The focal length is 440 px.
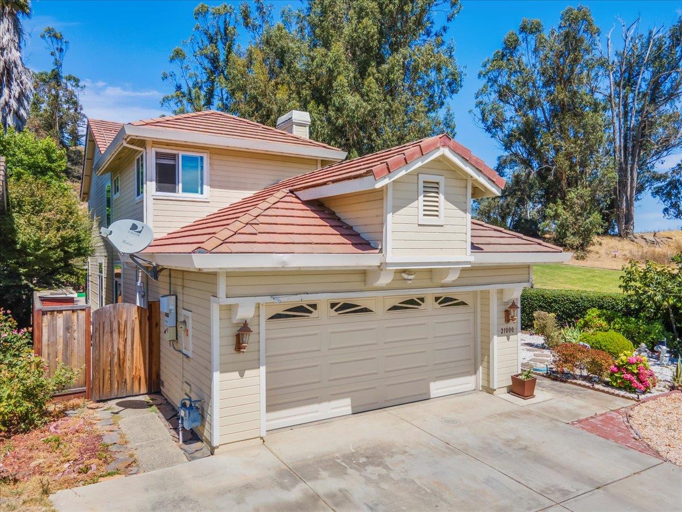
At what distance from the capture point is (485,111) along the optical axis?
1251 inches

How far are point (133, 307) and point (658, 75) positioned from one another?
1526 inches

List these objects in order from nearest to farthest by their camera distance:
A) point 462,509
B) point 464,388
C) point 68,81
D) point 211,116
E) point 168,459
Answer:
point 462,509, point 168,459, point 464,388, point 211,116, point 68,81

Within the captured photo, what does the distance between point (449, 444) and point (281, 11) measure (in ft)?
97.6

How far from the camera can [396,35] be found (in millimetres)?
25109

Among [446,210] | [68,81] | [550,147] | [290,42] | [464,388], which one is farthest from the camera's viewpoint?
[68,81]

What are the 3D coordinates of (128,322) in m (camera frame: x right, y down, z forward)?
(-4.33, 1.36, 9.01)

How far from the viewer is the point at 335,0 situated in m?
26.2

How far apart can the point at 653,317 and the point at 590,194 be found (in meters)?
17.9

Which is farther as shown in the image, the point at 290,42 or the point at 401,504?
the point at 290,42

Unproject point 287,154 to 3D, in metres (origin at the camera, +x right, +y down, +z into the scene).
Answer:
(-1.35, -2.55, 11.11)

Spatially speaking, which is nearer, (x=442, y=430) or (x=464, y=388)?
(x=442, y=430)

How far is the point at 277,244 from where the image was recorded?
6.68 metres

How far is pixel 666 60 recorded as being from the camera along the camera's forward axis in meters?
32.4

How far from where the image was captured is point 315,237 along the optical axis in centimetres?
728

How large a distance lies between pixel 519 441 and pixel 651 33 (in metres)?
38.0

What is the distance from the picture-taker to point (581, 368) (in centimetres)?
1059

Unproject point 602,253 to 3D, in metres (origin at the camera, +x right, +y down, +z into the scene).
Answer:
(17.10, -0.17, 28.89)

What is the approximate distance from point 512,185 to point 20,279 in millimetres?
30366

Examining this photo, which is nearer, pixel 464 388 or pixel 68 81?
pixel 464 388

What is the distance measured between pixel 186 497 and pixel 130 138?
725 cm

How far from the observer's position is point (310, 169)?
38.6 feet

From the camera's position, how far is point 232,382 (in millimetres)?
6488
